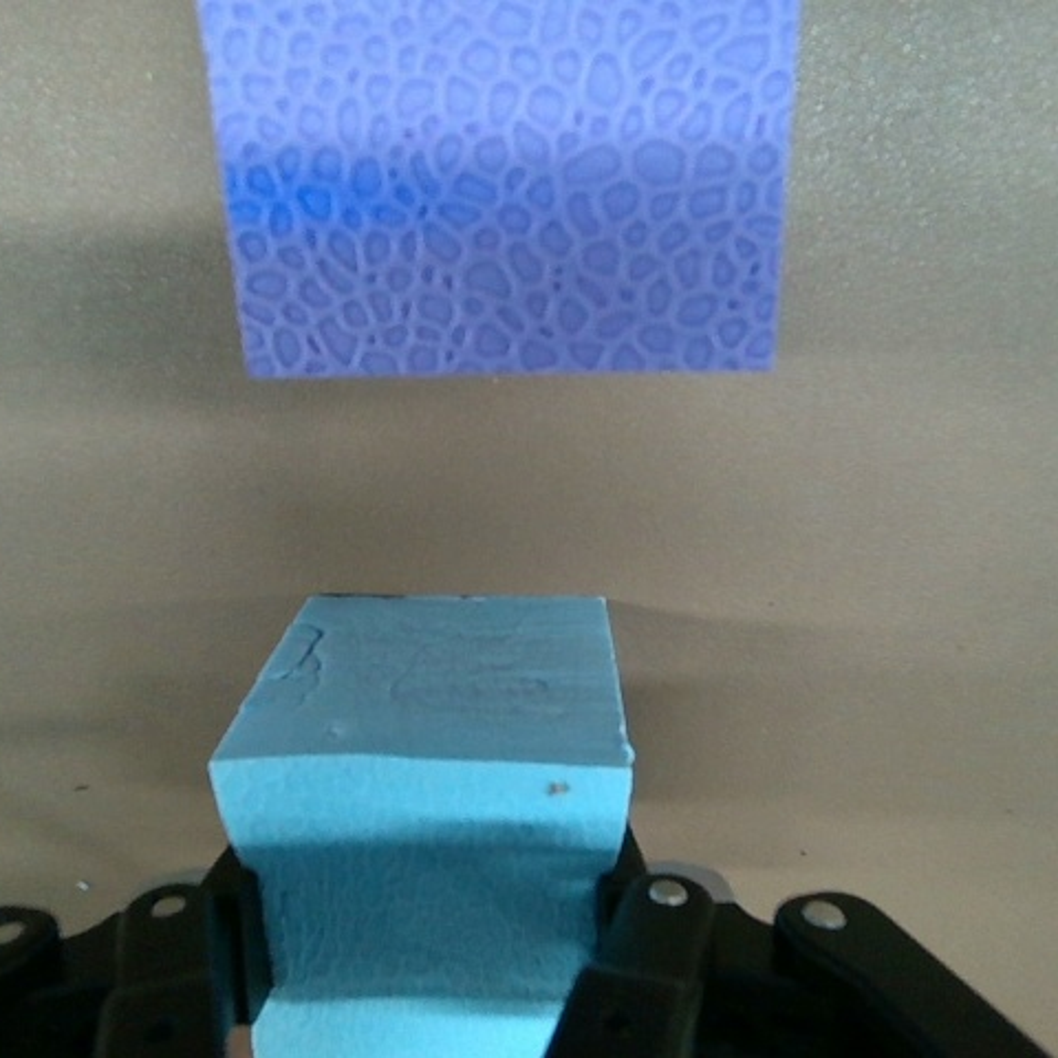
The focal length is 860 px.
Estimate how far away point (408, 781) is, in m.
0.121
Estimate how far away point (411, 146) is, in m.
0.124
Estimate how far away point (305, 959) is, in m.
0.131
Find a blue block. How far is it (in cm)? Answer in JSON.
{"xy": [428, 838], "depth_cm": 12.3}
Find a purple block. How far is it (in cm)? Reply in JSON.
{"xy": [497, 188], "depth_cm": 12.5}
